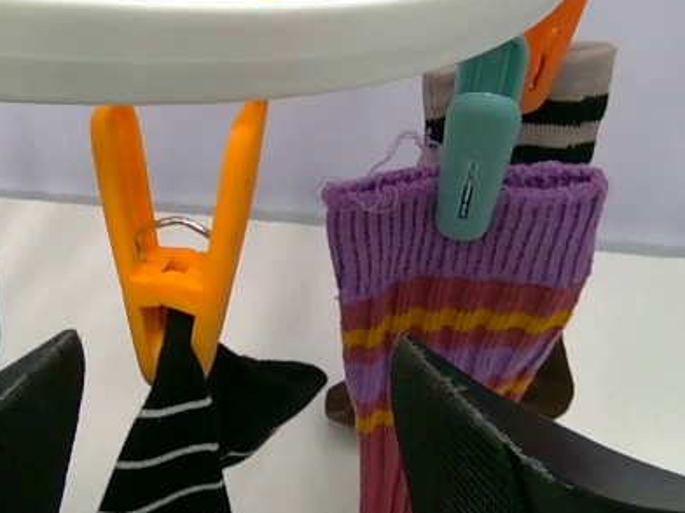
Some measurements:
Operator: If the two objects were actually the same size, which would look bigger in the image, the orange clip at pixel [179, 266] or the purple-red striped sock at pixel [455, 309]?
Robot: The orange clip.
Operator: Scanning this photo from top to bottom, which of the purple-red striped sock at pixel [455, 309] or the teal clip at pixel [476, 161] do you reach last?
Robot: The purple-red striped sock.
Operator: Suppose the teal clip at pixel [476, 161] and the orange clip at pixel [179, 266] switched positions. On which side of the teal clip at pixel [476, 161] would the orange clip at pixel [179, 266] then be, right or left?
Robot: Right.
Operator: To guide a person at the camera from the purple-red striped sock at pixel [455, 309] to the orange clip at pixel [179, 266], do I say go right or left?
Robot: Left.
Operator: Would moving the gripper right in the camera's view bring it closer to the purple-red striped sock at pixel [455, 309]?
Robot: Yes.
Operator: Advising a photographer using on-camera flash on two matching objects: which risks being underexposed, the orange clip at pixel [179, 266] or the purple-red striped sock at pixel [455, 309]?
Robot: The purple-red striped sock.
